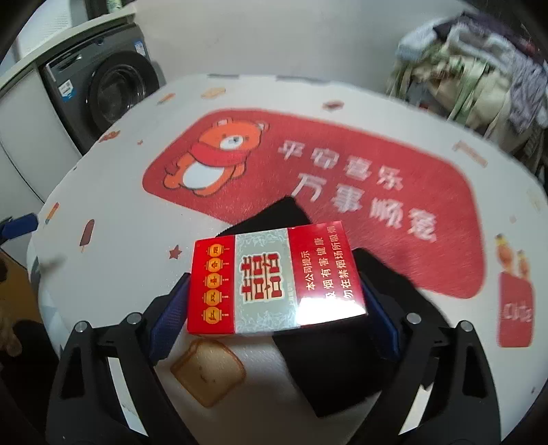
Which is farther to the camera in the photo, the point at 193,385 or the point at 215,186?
the point at 215,186

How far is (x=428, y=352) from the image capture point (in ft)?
0.153

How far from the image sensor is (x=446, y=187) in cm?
17.0

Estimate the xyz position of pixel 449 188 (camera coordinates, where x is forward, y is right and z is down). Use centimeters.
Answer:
(16.9, 19.1, -3.4)

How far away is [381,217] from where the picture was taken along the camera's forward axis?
0.512 ft

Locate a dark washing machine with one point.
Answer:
[103,86]

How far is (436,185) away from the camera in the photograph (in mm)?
173

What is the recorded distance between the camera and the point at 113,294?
132 millimetres

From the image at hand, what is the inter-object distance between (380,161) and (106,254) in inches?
11.48

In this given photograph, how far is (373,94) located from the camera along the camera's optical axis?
30.3 cm

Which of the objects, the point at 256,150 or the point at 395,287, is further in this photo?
the point at 256,150

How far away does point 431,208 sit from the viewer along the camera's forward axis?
0.156 meters

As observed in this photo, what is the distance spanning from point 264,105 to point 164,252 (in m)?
0.243

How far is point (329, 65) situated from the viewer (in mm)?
764

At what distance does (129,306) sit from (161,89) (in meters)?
0.501

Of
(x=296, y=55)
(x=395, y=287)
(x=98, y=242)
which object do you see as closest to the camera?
(x=395, y=287)

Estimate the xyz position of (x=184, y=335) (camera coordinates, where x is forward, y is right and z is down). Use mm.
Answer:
(115, -59, 77)

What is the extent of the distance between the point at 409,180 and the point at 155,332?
0.755 feet
